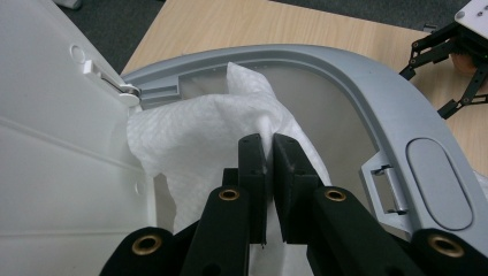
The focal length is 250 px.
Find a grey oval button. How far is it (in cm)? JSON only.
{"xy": [445, 202], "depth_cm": 10.9}
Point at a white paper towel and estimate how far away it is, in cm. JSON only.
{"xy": [201, 147], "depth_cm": 14.6}
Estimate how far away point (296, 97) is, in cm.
16.9
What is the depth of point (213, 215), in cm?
6.1
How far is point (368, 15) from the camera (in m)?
1.32
